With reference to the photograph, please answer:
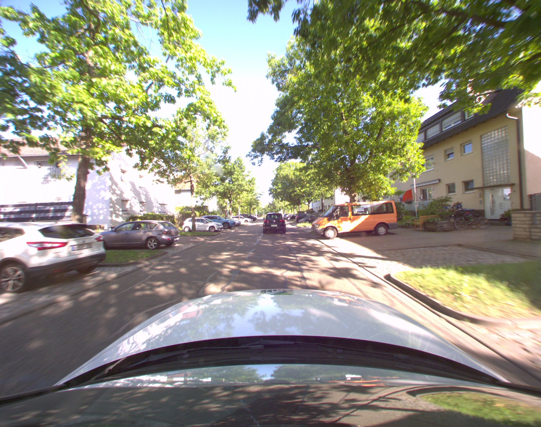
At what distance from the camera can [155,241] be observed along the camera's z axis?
10070 millimetres

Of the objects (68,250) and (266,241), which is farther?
(266,241)

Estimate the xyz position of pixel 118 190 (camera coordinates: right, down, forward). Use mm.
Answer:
(-13657, -1844, 17706)

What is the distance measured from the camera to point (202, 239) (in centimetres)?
1375

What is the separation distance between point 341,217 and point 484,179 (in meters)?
10.7

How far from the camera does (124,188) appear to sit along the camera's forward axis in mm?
18480

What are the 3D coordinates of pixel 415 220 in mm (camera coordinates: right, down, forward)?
(10190, 564, 14636)

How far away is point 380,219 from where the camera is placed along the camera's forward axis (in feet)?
38.1

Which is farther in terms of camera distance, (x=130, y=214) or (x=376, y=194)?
(x=130, y=214)

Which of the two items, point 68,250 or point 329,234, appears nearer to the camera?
point 68,250

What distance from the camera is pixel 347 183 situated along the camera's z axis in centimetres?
1408

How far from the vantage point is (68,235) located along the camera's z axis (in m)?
5.24

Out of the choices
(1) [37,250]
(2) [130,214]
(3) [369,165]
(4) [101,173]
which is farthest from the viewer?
(2) [130,214]

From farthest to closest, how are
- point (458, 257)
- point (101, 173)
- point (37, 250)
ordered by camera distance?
1. point (101, 173)
2. point (458, 257)
3. point (37, 250)

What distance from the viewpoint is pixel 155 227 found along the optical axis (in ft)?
33.4

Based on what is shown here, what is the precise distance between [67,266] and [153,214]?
15408 mm

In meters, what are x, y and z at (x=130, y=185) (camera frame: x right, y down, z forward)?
(-13.70, -2.53, 19.36)

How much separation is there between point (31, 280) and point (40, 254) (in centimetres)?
62

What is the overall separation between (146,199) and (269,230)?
49.0 ft

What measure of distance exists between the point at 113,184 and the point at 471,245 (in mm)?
23278

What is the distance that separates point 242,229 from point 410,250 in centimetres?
1833

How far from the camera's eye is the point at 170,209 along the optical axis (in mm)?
26776

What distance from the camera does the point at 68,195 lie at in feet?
54.9
